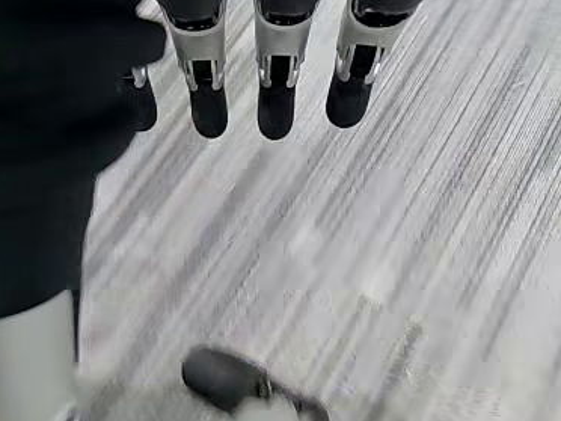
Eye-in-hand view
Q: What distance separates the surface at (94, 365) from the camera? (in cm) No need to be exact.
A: 56 cm
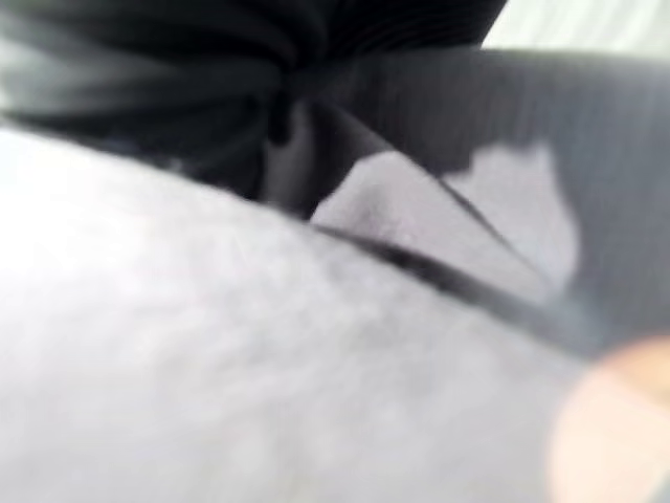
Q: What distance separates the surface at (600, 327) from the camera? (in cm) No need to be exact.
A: 6 cm
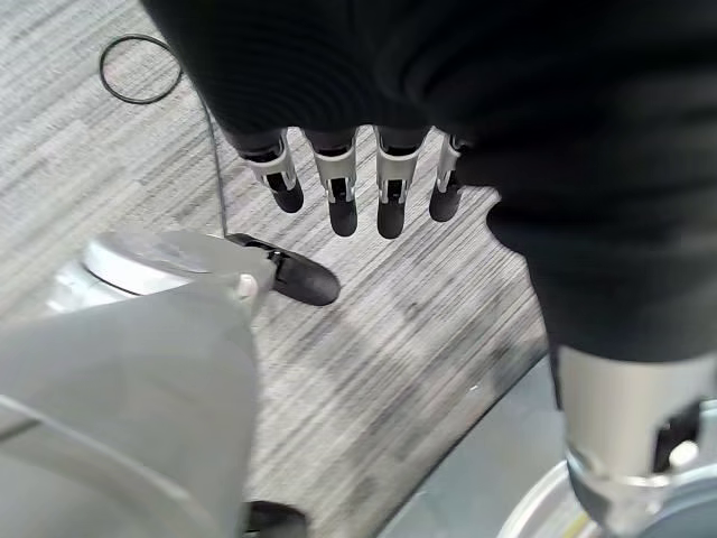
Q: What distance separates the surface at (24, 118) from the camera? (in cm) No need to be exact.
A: 48 cm
